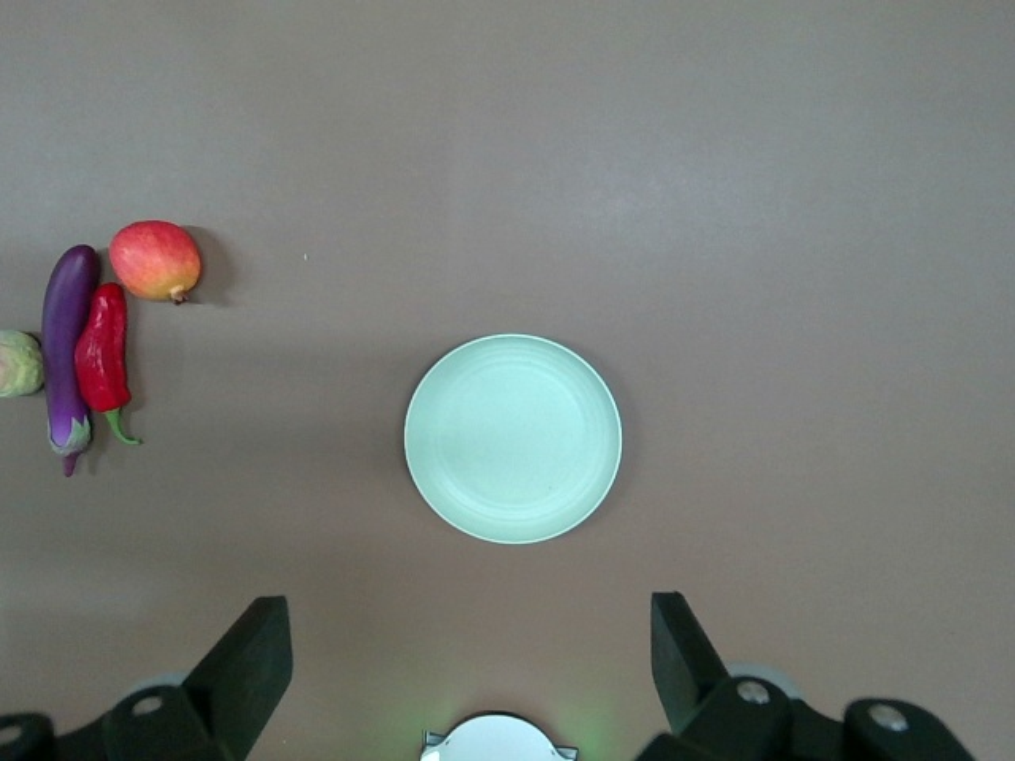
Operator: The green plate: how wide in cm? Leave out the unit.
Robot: 22.4
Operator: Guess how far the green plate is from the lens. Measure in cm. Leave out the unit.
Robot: 64.7
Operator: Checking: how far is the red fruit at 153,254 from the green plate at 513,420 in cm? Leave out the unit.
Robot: 38.9
